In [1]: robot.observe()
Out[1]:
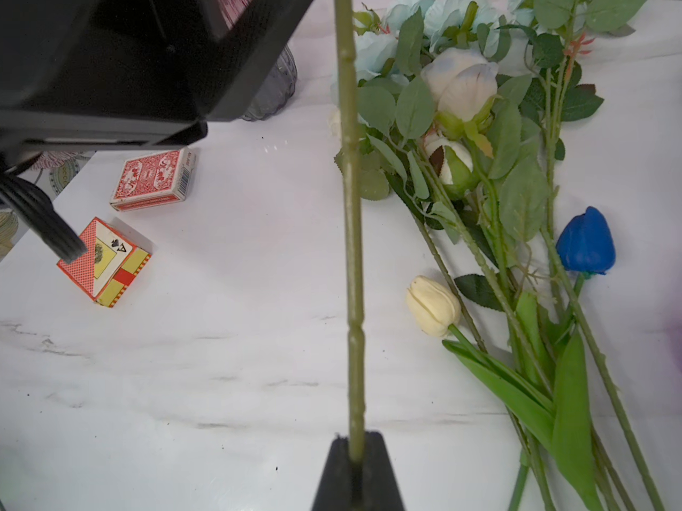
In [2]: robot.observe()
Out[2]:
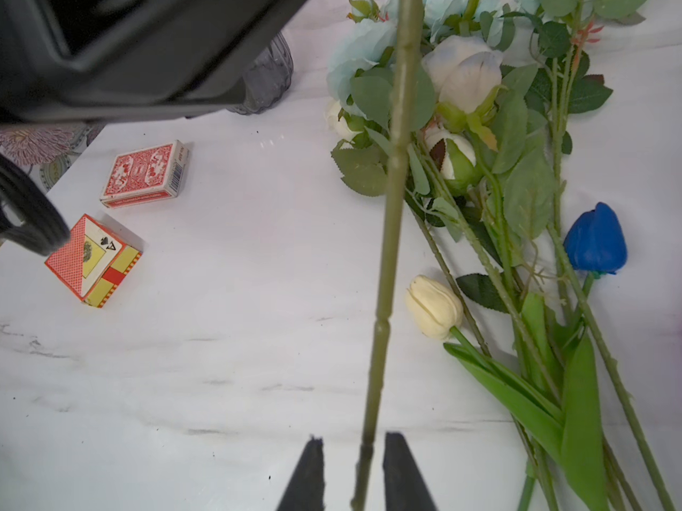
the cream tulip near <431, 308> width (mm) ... 41
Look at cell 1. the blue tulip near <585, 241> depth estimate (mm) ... 246
